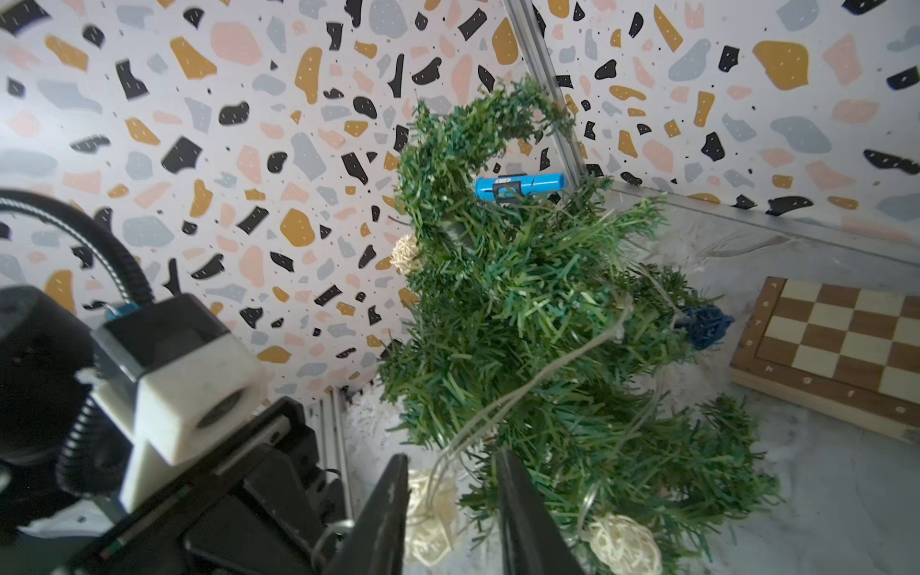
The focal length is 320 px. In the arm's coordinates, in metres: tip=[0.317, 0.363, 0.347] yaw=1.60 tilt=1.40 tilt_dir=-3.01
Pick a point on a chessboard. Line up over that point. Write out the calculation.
Chessboard: at (829, 346)
Going straight down, the gripper lands: below the picture
Error right in the picture ≈ 0.235 m
Error up in the picture ≈ 0.162 m
Picture right, in the arm's axes = (cos(yaw), sin(yaw)) = (cos(1.60), sin(1.60)) = (-0.029, 1.000)
Picture up, in the arm's axes = (-sin(yaw), cos(yaw)) = (-1.000, -0.029)
Move = error right × picture right + error up × picture up = 0.235 × (-0.029, 1.000) + 0.162 × (-1.000, -0.029) = (-0.169, 0.230) m
New position = tip + move = (0.317, 0.363) + (-0.169, 0.230) = (0.148, 0.593) m
Distance to move = √((-0.169)² + 0.230²) = 0.285 m
Lined up already (within 0.02 m)? 0.285 ≥ 0.02, so no
